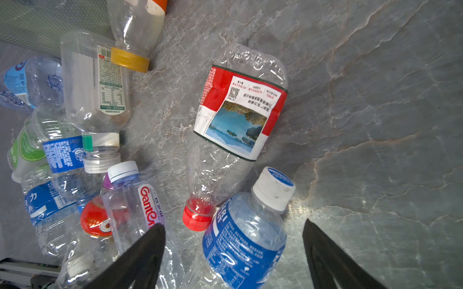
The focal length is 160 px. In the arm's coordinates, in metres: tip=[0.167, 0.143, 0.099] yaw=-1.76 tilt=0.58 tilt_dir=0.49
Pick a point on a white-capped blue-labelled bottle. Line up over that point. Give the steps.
White-capped blue-labelled bottle: pixel (241, 247)
Where the gripper would land: (253, 200)
Gap right in the image ≈ -0.004 m
Gap up in the image ≈ -0.026 m
Image right, in the arm's axes = (cos(yaw), sin(yaw)) = (cos(-1.76), sin(-1.76)) = (-0.188, -0.982)
Image up, in the arm's axes = (-sin(yaw), cos(yaw)) = (0.982, -0.188)
Move = gap right × image right + gap up × image up = -0.004 × (-0.188, -0.982) + (-0.026) × (0.982, -0.188) = (-0.025, 0.009) m
Target = tip + move = (0.167, 0.143) + (-0.025, 0.009) = (0.142, 0.152) m
Length of the move = √((-0.025)² + 0.009²) = 0.027 m
Lined up before the move (within 0.02 m)? 0.027 ≥ 0.02, so no
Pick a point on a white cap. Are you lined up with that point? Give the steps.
White cap: pixel (274, 188)
Where the gripper would land: (253, 200)
Gap right in the image ≈ 0.018 m
Gap up in the image ≈ 0.014 m
Image right, in the arm's axes = (cos(yaw), sin(yaw)) = (cos(-1.76), sin(-1.76)) = (-0.188, -0.982)
Image up, in the arm's axes = (-sin(yaw), cos(yaw)) = (0.982, -0.188)
Move = gap right × image right + gap up × image up = 0.018 × (-0.188, -0.982) + 0.014 × (0.982, -0.188) = (0.010, -0.020) m
Target = tip + move = (0.167, 0.143) + (0.010, -0.020) = (0.177, 0.123) m
Length of the move = √(0.010² + (-0.020)²) = 0.022 m
Lined up (within 0.02 m)? 0.022 ≥ 0.02, so no
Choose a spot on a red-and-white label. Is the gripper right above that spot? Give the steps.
Red-and-white label: pixel (241, 101)
Where the gripper would land: (253, 200)
Gap right in the image ≈ -0.011 m
Gap up in the image ≈ 0.079 m
Image right, in the arm's axes = (cos(yaw), sin(yaw)) = (cos(-1.76), sin(-1.76)) = (-0.188, -0.982)
Image up, in the arm's axes = (-sin(yaw), cos(yaw)) = (0.982, -0.188)
Move = gap right × image right + gap up × image up = -0.011 × (-0.188, -0.982) + 0.079 × (0.982, -0.188) = (0.080, -0.004) m
Target = tip + move = (0.167, 0.143) + (0.080, -0.004) = (0.247, 0.139) m
Length of the move = √(0.080² + (-0.004)²) = 0.080 m
Lined up (within 0.02 m)? 0.080 ≥ 0.02, so no
